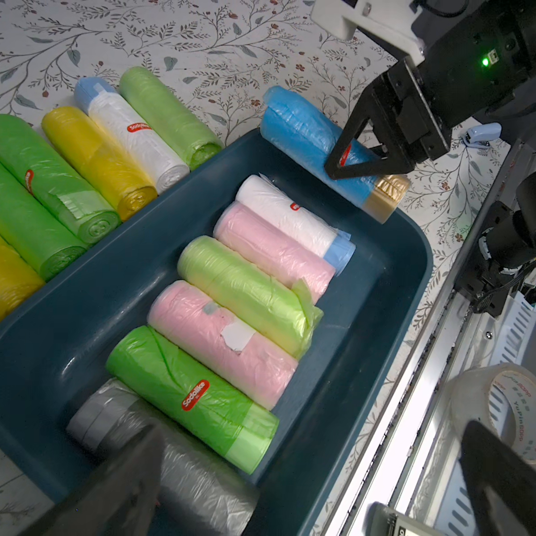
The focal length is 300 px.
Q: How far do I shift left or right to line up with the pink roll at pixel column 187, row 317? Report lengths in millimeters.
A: left by 103
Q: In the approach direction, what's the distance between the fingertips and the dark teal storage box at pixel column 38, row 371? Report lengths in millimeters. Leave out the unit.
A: 113
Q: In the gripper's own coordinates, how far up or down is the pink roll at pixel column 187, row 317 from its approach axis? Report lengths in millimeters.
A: down by 61
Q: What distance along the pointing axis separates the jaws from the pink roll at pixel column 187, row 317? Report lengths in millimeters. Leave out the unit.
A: 144
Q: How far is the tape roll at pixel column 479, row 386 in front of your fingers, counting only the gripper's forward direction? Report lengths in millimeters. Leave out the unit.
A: 165
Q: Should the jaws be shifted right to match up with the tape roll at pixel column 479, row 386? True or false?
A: True
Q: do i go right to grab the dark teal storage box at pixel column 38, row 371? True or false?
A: False
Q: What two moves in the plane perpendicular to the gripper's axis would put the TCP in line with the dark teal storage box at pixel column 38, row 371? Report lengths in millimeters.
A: left by 212, down by 86
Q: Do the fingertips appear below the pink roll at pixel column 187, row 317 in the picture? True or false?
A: True
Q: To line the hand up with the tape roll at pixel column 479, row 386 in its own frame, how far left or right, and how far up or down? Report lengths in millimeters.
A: right by 177, down by 158
